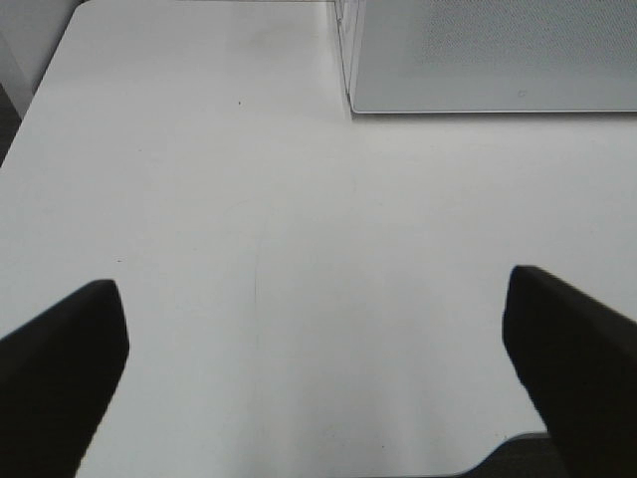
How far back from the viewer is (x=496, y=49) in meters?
0.47

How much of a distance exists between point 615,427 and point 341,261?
34.0 centimetres

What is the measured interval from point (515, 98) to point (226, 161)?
1.017 ft

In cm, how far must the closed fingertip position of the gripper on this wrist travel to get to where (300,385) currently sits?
25.0

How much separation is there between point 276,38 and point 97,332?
589 mm

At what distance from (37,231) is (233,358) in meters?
0.22

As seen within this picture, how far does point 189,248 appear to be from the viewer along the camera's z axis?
1.403 feet

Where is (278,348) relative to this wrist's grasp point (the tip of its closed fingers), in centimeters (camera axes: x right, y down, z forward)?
(-2.9, 6.7, 25.1)

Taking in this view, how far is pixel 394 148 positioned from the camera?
0.51 metres

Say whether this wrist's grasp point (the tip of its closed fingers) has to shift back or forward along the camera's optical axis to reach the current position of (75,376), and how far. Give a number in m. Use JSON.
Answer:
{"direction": "back", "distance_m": 0.022}

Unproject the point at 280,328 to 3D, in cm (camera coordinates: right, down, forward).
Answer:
(-2.8, 8.6, 38.1)

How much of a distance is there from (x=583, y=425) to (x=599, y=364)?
1.4cm

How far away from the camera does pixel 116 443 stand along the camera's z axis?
327 mm

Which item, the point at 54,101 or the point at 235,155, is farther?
the point at 54,101

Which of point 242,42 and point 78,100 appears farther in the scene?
point 242,42

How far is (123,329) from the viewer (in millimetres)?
119

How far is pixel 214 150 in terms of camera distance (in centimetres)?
50.5

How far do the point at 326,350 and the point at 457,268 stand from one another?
0.14 meters

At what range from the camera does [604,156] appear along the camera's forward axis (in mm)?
511

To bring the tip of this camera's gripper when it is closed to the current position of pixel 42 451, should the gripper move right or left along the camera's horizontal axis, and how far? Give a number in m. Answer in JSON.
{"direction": "left", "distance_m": 0.048}

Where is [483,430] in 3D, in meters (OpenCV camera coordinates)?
(0.114, 0.146, 0.338)

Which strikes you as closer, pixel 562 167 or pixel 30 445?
pixel 30 445

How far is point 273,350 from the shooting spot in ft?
1.21

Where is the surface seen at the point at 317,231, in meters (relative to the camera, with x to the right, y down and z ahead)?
(0.000, 0.013, 0.443)

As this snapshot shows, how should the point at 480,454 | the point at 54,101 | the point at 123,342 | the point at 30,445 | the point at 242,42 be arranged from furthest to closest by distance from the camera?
1. the point at 242,42
2. the point at 54,101
3. the point at 480,454
4. the point at 123,342
5. the point at 30,445

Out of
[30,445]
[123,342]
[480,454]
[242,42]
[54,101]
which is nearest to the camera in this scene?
[30,445]

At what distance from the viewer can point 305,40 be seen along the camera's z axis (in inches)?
25.01
